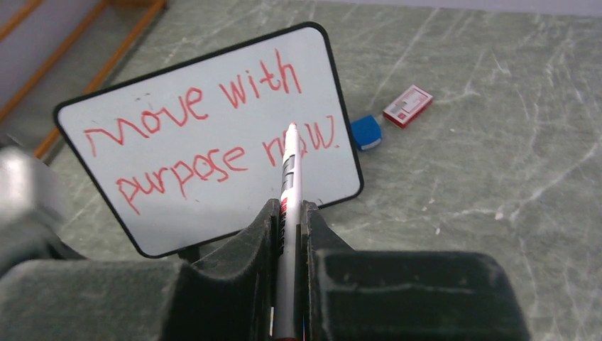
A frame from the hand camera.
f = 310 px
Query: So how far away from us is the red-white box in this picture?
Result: 45.3cm
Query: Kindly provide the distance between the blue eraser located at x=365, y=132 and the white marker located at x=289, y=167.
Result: 29.8cm
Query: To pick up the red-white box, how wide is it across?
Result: 3.9cm
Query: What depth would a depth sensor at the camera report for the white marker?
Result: 15.8cm
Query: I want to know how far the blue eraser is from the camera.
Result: 43.7cm
